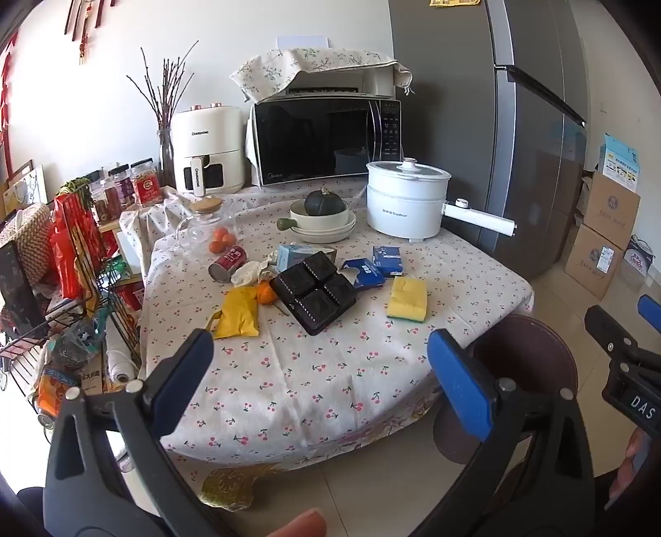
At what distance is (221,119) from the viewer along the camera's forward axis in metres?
0.63

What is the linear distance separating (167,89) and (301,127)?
0.55 m

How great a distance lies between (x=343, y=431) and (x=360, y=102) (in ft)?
2.54

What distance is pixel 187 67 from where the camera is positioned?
648 millimetres

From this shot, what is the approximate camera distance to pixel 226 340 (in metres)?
0.37

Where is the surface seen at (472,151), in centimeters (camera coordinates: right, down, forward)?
(47.2, -33.3, 62.8)

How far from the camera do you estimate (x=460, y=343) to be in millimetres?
331

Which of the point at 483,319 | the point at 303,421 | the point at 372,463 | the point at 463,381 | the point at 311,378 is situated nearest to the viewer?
the point at 463,381

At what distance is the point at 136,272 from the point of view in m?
0.73

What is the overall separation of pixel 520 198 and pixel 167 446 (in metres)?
0.97

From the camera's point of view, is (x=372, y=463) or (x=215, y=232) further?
(x=215, y=232)

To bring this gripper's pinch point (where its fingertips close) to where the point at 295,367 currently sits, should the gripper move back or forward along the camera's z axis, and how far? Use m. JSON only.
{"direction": "forward", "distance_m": 0.199}

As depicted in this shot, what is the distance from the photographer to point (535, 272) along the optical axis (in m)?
0.84

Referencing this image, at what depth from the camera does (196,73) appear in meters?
0.67

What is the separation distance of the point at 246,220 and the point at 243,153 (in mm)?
227

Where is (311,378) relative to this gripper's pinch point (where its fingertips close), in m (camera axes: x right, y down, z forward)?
(-0.011, 0.124, 0.181)

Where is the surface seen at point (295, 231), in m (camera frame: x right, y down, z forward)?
(-0.059, -0.070, 0.621)

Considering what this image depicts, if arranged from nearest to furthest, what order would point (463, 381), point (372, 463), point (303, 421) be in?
point (463, 381) → point (303, 421) → point (372, 463)

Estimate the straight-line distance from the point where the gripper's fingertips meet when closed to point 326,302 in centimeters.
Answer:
25.9

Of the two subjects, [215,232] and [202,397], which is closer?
[202,397]

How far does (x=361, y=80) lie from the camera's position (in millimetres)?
659

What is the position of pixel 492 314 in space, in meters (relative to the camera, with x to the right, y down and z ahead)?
(0.310, 0.099, 0.371)

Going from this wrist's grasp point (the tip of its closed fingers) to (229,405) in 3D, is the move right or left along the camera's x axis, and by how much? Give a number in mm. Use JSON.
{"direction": "left", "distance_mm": 115}

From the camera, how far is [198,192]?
654mm

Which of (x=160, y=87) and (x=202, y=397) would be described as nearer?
(x=202, y=397)

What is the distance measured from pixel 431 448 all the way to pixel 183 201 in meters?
0.96

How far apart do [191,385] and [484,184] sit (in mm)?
815
